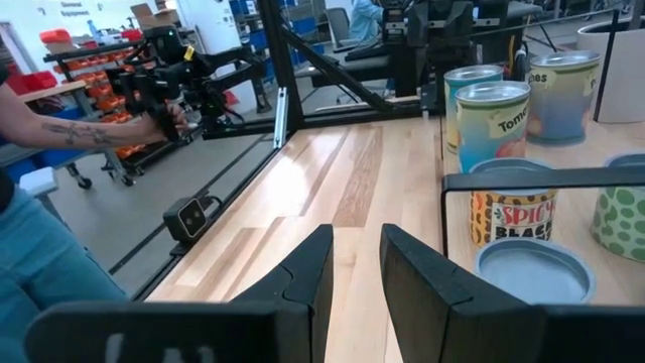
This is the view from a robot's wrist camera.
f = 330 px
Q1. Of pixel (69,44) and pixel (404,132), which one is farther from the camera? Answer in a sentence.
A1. Of the two, pixel (404,132) and pixel (69,44), the farther is pixel (69,44).

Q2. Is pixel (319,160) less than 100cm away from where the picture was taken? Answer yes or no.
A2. yes

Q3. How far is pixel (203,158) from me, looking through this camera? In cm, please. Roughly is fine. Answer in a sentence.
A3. The estimated depth of pixel (203,158) from the camera is 348cm.

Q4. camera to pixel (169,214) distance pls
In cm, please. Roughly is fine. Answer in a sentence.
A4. The depth at pixel (169,214) is 43cm.

